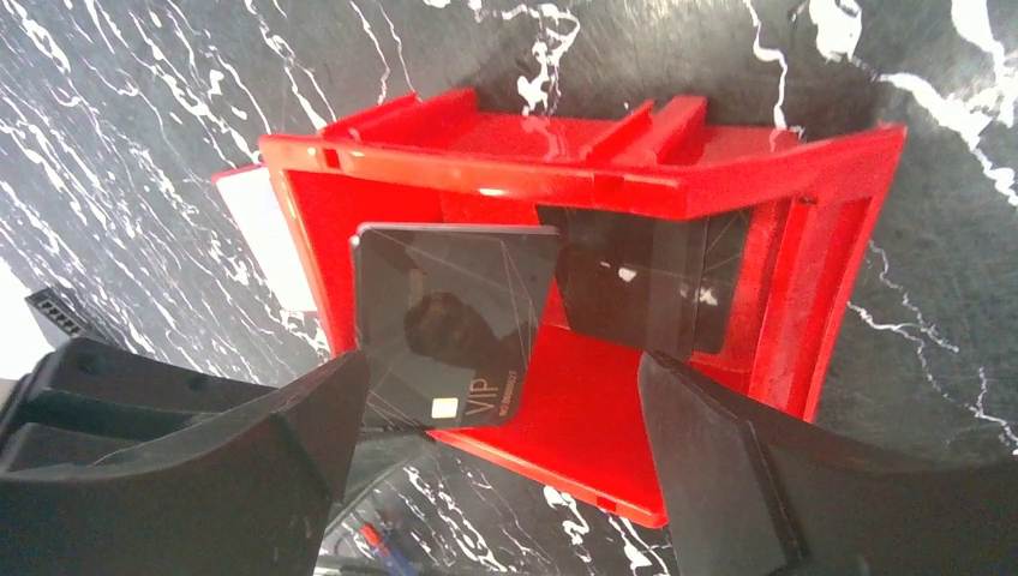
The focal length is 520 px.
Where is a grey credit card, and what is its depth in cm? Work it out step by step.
Pixel: (450, 279)
Endpoints: (358, 325), (538, 325)
Apparent span = 538 - 358 = 180 px
Real span ≈ 5.5 cm
Depth = focal length · real span / apparent span = 520 · 5.5 / 180 = 15.9 cm
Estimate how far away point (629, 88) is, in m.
0.179
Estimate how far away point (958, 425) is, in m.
0.182
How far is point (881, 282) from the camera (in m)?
0.170
